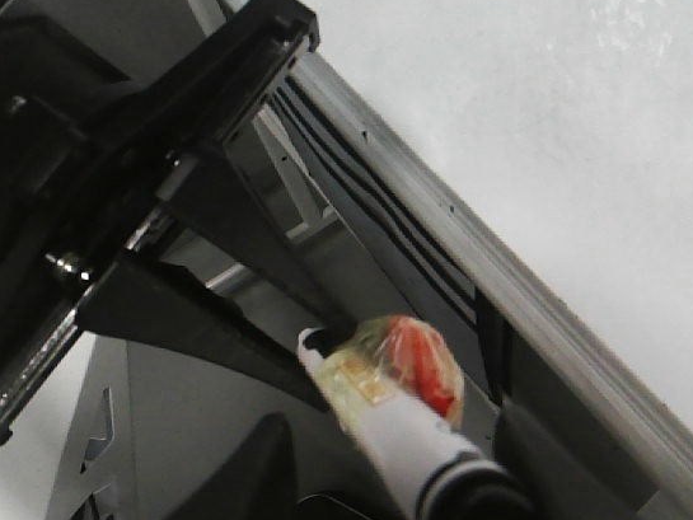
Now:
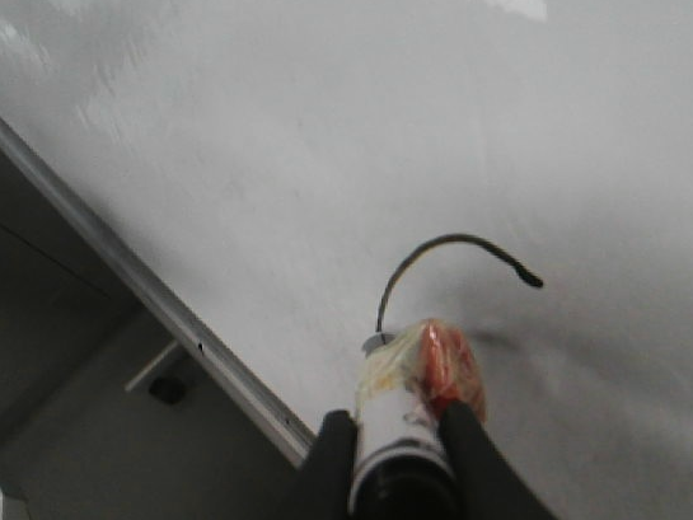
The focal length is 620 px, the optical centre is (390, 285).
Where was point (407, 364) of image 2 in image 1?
moved
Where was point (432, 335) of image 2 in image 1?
moved
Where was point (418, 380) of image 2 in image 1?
moved
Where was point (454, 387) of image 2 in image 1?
moved
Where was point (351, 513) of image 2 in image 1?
on the gripper
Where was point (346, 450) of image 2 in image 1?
on the gripper
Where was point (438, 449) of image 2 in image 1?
on the gripper
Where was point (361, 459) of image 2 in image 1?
on the gripper
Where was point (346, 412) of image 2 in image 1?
on the gripper
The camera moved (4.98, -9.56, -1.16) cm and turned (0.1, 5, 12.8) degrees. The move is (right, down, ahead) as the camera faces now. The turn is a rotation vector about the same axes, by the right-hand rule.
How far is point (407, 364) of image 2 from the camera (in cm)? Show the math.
Same point in image 1: it moved, so can't triangulate
Depth by eye ≈ 13.5 cm
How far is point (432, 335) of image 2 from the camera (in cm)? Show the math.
Same point in image 1: it moved, so can't triangulate
Depth by eye ≈ 14.2 cm
